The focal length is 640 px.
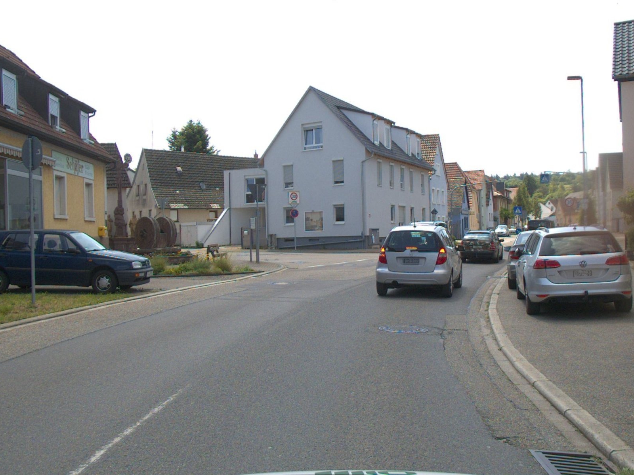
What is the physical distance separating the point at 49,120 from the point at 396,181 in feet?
97.6

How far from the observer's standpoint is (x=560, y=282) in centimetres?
1045

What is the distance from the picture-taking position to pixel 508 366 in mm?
7389

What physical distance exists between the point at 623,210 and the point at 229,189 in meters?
39.5

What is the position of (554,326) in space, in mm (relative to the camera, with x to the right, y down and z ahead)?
(3671, 1316, 9830)

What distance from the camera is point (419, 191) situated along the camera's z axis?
2211 inches

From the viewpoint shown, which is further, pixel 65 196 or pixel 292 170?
pixel 292 170

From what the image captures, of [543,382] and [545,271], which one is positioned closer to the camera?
[543,382]

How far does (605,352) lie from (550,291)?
2782 millimetres

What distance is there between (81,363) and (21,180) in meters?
20.9

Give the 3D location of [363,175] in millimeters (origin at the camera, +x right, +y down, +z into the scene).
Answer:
(3239, -4093, 44488)

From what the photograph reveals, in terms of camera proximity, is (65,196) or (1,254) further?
(65,196)

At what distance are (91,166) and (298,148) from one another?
20.0 metres

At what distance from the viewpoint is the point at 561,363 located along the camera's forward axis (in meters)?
7.22

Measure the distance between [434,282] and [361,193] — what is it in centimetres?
3070

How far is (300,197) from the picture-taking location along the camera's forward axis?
45.5 m

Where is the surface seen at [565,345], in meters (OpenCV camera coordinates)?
(3.24, 1.34, 8.26)

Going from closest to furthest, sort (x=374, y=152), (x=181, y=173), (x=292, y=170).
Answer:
(x=374, y=152) < (x=292, y=170) < (x=181, y=173)

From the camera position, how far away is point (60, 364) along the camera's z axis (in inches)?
287

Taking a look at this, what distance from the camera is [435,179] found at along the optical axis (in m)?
62.3

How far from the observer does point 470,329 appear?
10.2m

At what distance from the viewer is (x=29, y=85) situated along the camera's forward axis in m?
25.7

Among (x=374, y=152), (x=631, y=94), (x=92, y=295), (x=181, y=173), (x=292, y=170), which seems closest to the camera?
(x=92, y=295)
